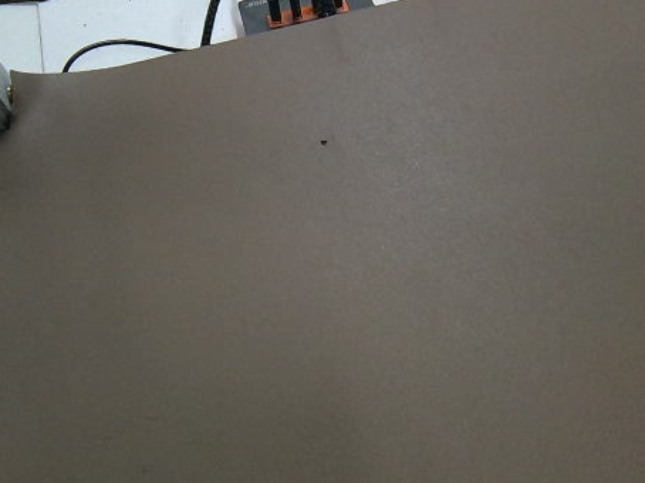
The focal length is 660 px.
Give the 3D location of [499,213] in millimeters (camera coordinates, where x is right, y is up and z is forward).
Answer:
(84, 13, 318)

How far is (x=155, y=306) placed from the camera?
11.93 inches

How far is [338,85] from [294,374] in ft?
0.513

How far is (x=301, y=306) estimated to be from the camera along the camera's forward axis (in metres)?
0.301

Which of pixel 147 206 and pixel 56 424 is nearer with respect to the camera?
pixel 56 424

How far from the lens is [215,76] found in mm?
357

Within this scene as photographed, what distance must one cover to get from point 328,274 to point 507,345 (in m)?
0.085

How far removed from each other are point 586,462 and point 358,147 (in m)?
0.176

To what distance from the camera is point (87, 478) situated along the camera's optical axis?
27.2 centimetres

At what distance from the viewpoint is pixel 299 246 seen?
31.4 cm

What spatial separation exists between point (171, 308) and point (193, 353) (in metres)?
0.024

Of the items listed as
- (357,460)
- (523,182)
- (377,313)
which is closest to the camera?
(357,460)

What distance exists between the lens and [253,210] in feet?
1.058

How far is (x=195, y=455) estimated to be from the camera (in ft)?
0.903

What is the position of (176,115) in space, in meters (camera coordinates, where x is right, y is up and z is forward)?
(-0.078, 0.067, 0.347)

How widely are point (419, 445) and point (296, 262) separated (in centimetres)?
9.8

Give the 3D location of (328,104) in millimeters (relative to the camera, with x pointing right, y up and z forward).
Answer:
(3, 72, 347)

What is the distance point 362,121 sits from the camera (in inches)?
13.46

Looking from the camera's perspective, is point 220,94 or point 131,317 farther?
point 220,94

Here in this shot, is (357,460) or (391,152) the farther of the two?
(391,152)

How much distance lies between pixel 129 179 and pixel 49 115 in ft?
0.208

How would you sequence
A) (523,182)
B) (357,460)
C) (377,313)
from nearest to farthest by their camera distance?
(357,460) → (377,313) → (523,182)

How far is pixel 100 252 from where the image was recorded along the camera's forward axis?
1.033 feet
